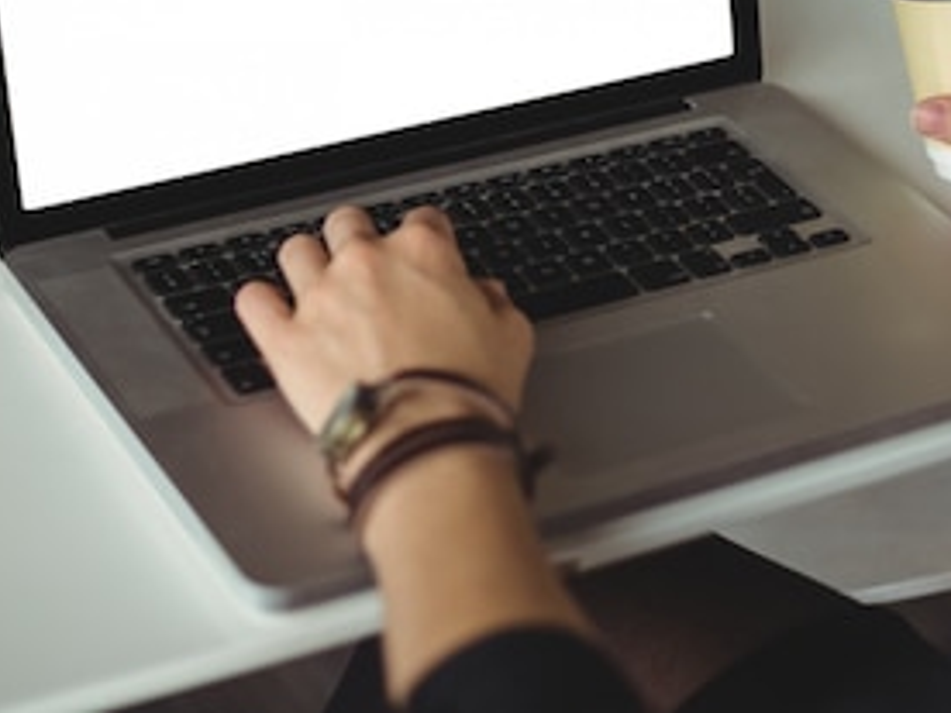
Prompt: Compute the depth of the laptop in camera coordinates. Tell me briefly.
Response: Its depth is about 1.72 meters.

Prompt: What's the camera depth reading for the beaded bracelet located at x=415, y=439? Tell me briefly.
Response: Looks like 1.47 meters.

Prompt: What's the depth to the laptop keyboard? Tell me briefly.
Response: 1.65 meters, roughly.

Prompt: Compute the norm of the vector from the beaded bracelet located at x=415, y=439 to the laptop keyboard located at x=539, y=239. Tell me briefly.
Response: Straight line: 0.19 meters.

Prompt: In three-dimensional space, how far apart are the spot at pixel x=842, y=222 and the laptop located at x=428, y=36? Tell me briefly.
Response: About 0.18 meters apart.

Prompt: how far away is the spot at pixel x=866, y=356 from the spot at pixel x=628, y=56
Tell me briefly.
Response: Estimated: 0.22 meters.

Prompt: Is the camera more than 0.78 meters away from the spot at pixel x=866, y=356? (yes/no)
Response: yes

